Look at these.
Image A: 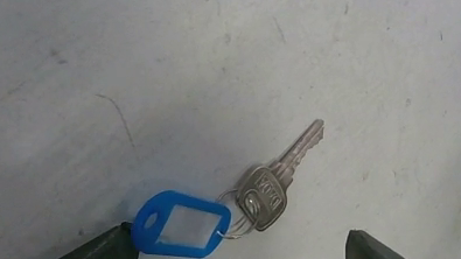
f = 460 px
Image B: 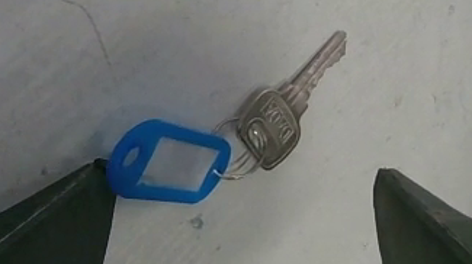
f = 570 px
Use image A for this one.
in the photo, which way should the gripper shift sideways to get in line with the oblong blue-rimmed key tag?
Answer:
Left
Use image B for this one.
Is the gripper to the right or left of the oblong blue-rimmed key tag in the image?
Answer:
Right
